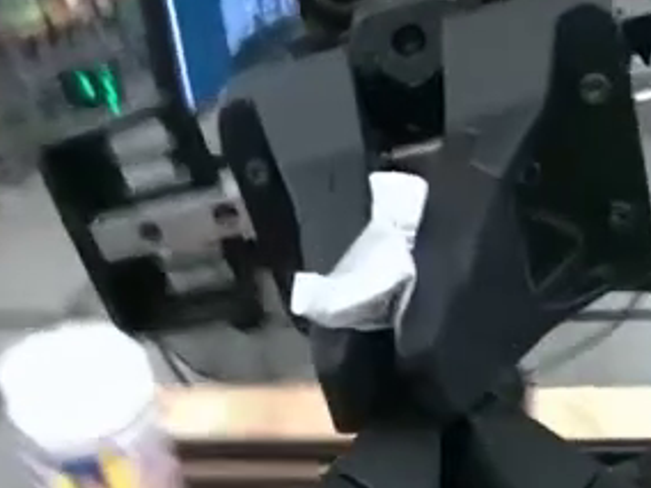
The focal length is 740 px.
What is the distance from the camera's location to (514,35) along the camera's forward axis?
0.14 meters

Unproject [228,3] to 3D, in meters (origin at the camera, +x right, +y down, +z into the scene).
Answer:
(-0.133, -0.332, 1.044)

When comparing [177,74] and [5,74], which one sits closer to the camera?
[177,74]

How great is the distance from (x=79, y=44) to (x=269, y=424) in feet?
14.27

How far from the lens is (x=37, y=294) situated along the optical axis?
3.09 metres

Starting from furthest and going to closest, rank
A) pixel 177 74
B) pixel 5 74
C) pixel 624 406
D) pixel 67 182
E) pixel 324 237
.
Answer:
pixel 5 74, pixel 177 74, pixel 624 406, pixel 67 182, pixel 324 237

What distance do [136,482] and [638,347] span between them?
1989 mm

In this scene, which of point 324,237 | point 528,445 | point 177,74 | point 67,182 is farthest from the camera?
point 177,74

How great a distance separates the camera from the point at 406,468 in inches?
2.91

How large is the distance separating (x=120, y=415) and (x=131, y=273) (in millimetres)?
391

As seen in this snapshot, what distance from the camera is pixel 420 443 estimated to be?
0.267 feet

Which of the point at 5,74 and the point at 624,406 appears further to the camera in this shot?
the point at 5,74

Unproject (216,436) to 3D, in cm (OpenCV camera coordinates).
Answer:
(-11.3, 20.3, 78.0)

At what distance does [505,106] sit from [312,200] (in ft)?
0.12

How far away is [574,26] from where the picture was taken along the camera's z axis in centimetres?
13.3

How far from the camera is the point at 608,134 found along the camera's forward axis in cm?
13.7

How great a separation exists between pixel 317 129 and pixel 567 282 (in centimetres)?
5.6

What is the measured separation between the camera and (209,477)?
2.353 ft

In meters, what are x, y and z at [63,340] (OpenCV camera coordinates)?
(-0.206, 0.077, 0.593)

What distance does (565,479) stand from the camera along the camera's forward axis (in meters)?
0.07

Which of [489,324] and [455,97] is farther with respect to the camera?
[455,97]

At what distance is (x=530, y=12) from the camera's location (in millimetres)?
137

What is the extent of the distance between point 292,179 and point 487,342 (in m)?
0.05
